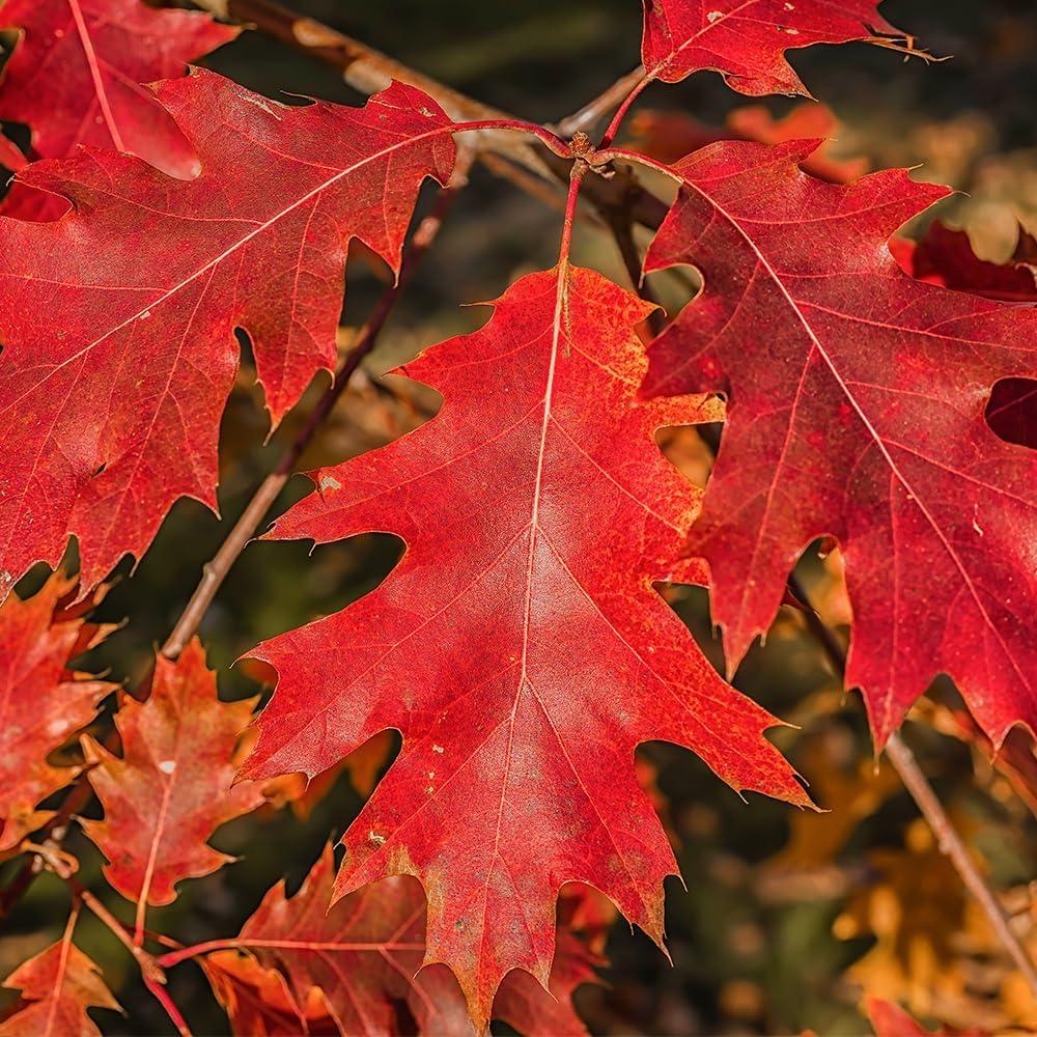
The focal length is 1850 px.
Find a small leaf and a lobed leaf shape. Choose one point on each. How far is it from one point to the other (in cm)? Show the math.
Small leaf: at (169, 781), depth ≈ 41.5 cm
Lobed leaf shape: at (517, 636), depth ≈ 35.2 cm
Offset across the image ≈ 8.6 cm
Depth offset = 41.5 - 35.2 = 6.3 cm
Straight-line distance = √(offset across the image² + depth offset²) = √(8.6² + 6.3²) = 10.7 cm
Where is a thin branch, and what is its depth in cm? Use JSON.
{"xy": [311, 423], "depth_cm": 40.3}
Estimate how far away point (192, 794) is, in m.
0.415
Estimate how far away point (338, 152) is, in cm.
35.2
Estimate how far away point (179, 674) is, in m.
0.410
